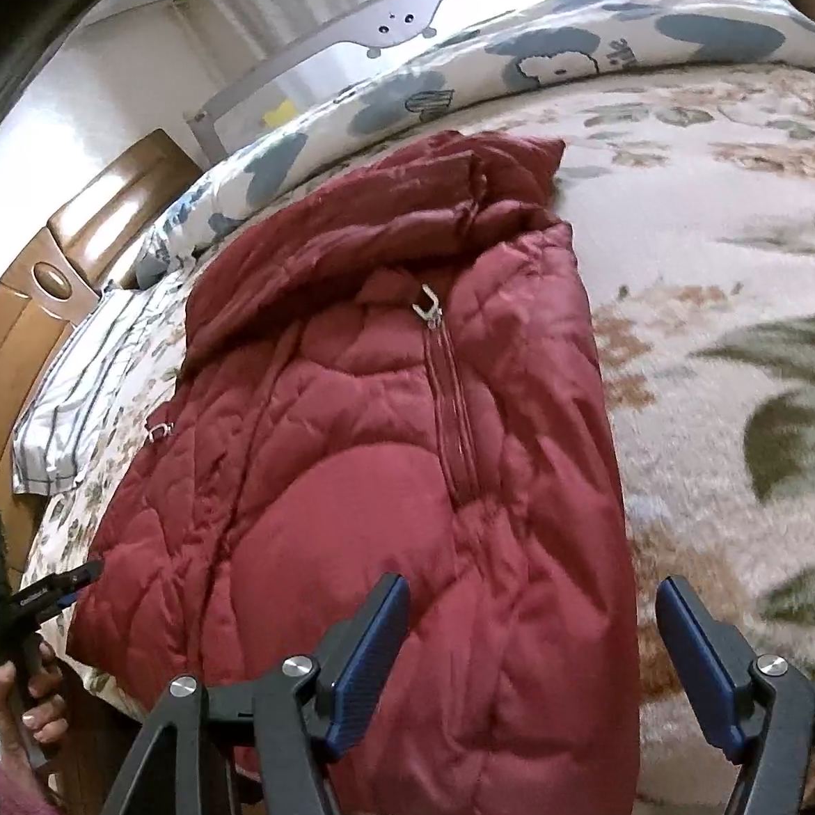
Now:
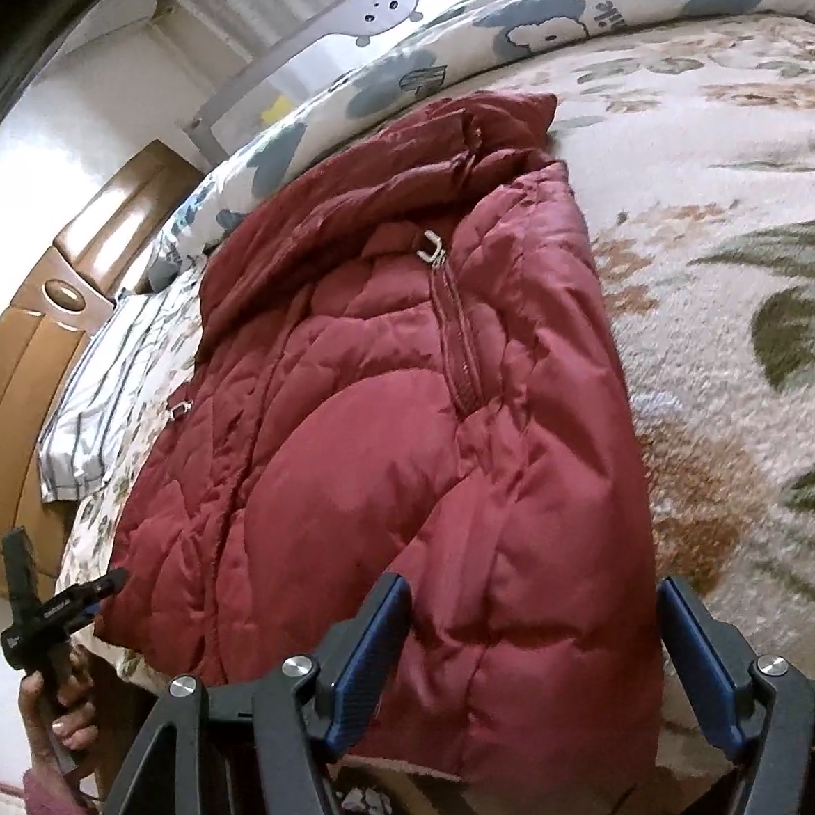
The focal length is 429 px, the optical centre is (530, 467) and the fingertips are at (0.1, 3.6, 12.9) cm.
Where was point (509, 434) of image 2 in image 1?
[509, 548]
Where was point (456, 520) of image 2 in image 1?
[455, 625]
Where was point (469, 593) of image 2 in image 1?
[473, 705]
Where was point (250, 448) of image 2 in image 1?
[236, 499]
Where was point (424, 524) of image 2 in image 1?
[421, 620]
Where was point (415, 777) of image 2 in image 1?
out of view
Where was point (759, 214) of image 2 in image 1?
[762, 304]
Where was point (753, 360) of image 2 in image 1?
[742, 469]
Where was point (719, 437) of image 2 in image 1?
[704, 548]
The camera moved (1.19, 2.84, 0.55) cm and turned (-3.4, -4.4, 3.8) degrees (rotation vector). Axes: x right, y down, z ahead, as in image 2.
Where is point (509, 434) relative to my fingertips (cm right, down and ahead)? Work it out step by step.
Match in image 1: (509, 548)
Lens distortion: small
Without the rotation = (509, 548) rotated by (3.4, 4.4, -3.8) degrees = (547, 522)
Parallax in y = 522 − 434 = 88 px
Pixels from centre = 522 − 467 = 55 px
Depth = (focal length × move down − pixels from centre × move ahead) ÷ parallax = (429 × 2.84 − 55 × 0.55) ÷ 88 = (1218.36 − 30.25) ÷ 88 = 1188.11 ÷ 88 = 13.5 cm
Right of the camera = (x − centre x) × depth ÷ focal length = (509 − 530) × 13.5 ÷ 429 = -0.7 cm
Down from the camera = (y − centre y) × depth ÷ focal length = (434 − 467) × 13.5 ÷ 429 = -1.0 cm
From the fingertips = (right, down, depth) − fingertips = (-0.7, -1.0, 13.5) − (0.1, 3.6, 12.9) = (-0.8, -4.6, 0.6) cm
Between the fingers? no
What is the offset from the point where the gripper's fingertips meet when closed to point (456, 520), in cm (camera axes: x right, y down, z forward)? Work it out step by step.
Match in image 1: (455, 625)
Lens distortion: too large to triangulate
Estimated depth ≈ 13.5 cm
Right of the camera = (x − centre x) × depth ÷ focal length = (456 − 530) × 13.5 ÷ 429 = -2.3 cm
Down from the camera = (y − centre y) × depth ÷ focal length = (520 − 467) × 13.5 ÷ 429 = 1.7 cm
From the fingertips = (right, down, depth) − fingertips = (-2.3, 1.7, 13.5) − (0.1, 3.6, 12.9) = (-2.4, -1.9, 0.6) cm
Between the fingers? maybe
